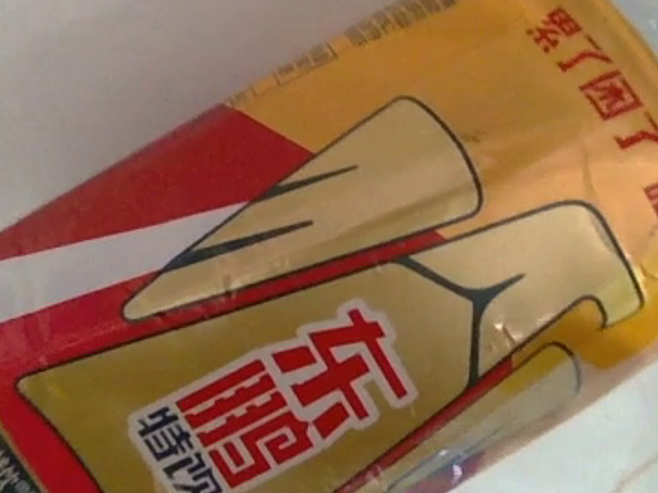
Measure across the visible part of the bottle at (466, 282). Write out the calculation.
Real span ≈ 5.2 cm
Endpoints: (327, 43), (549, 425)
Apparent span = sqrt((549 - 327)^2 + (425 - 43)^2) = 442 px
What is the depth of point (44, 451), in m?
0.07
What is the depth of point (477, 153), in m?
0.08
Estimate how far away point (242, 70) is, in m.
0.13
